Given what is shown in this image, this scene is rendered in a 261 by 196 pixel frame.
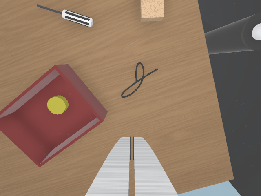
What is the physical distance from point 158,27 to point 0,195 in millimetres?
775

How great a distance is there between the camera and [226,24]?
1225 mm

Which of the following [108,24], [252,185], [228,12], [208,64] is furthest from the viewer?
[252,185]

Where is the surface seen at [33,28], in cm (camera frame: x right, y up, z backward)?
(-25.9, 18.7, -38.6)

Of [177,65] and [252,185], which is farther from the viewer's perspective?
[252,185]

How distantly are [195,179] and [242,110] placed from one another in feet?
4.151

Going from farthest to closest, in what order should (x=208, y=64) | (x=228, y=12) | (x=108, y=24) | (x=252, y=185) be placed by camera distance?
(x=252, y=185) > (x=228, y=12) > (x=208, y=64) > (x=108, y=24)

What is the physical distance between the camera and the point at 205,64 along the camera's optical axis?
1.346ft

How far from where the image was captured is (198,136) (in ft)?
1.526

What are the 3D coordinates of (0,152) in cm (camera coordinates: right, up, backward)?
(-43.0, -18.2, -47.9)

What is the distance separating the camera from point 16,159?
1.591 ft

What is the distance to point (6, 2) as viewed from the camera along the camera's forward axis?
37.2 cm

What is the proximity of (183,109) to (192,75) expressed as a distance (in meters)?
0.105

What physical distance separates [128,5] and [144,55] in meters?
0.133

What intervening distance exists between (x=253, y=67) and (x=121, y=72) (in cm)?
146.4

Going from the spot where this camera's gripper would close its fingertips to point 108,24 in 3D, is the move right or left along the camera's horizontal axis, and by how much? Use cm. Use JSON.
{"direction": "left", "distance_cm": 6.1}

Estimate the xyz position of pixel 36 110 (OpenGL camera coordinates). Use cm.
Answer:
(-28.5, -3.9, -44.0)

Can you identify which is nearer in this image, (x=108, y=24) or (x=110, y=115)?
(x=108, y=24)

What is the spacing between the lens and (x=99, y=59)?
40.7cm

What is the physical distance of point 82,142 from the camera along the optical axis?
47.0 centimetres

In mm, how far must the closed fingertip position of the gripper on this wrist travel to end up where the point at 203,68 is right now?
367

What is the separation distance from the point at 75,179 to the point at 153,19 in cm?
55.8

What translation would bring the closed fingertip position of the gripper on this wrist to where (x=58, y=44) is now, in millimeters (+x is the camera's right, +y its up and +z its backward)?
(-199, 186, -260)

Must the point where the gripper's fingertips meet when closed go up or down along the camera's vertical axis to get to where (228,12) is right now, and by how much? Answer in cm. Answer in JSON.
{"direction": "up", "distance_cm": 75.3}

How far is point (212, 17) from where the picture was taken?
121.3cm

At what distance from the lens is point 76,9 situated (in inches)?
14.80

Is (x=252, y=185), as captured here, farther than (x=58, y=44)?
Yes
